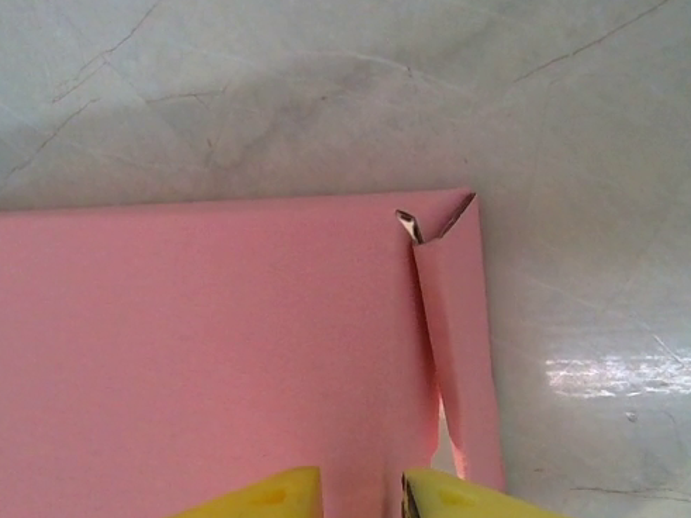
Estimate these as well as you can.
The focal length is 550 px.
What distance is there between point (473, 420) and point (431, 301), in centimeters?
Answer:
roughly 3.3cm
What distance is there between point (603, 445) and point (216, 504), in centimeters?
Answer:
roughly 9.2cm
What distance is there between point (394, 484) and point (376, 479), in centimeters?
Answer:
roughly 0.3cm
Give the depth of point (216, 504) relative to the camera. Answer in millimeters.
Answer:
roughly 75mm
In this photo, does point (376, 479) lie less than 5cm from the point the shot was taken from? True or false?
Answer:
false
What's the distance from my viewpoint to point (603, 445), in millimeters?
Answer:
roughly 124mm
